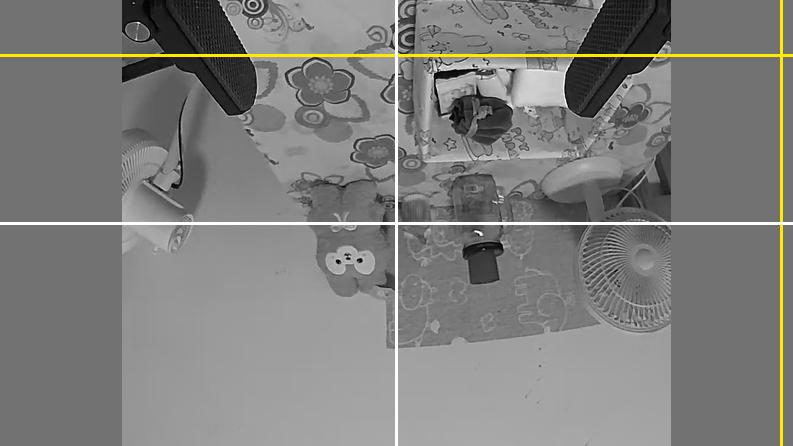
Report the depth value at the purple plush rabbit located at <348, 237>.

about 641 mm

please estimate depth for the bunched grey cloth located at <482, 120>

about 346 mm

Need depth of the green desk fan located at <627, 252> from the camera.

about 493 mm

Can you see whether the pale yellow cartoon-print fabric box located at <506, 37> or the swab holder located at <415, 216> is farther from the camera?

the swab holder

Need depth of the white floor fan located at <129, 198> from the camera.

about 617 mm

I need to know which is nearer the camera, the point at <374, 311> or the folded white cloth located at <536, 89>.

the folded white cloth located at <536, 89>

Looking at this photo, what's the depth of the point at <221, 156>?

about 869 mm

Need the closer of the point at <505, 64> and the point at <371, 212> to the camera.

the point at <505, 64>

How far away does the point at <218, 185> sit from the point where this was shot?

about 838 mm

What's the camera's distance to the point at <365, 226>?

about 642 mm

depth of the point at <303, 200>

about 700 mm

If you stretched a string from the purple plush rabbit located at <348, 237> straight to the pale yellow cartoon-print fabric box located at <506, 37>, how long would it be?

about 442 mm

